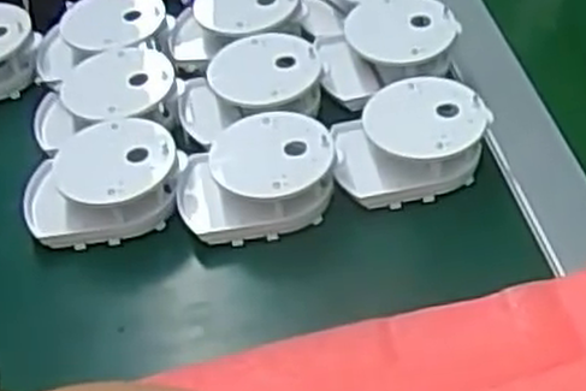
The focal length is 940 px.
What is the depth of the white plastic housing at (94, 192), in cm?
50.7
